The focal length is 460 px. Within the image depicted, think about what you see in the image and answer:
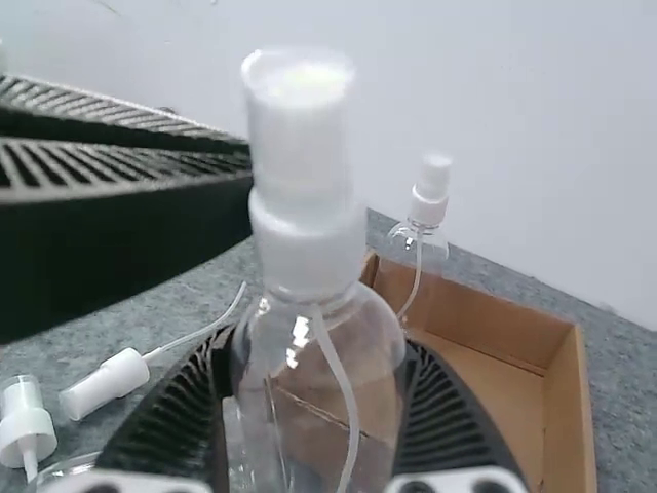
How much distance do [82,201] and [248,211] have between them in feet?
0.102

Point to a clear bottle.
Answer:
(313, 381)

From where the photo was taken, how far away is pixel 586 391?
25.6 centimetres

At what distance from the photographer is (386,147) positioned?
520 millimetres

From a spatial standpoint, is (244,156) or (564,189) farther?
(564,189)

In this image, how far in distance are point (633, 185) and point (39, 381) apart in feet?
1.513

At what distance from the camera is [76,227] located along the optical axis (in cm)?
6.2

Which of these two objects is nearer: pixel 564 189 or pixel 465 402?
pixel 465 402

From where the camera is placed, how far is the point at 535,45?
0.404 metres

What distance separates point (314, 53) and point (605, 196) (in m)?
0.339

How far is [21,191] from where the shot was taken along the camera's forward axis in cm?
5.8

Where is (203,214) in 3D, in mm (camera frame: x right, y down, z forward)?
(-22, -6, 77)

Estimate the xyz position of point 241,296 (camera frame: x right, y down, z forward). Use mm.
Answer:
(-76, 38, 362)

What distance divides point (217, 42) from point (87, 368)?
475mm

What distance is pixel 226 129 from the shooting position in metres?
0.656

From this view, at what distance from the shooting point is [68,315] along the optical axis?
6.5 cm

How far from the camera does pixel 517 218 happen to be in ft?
1.518

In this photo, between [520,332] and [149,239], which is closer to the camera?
[149,239]
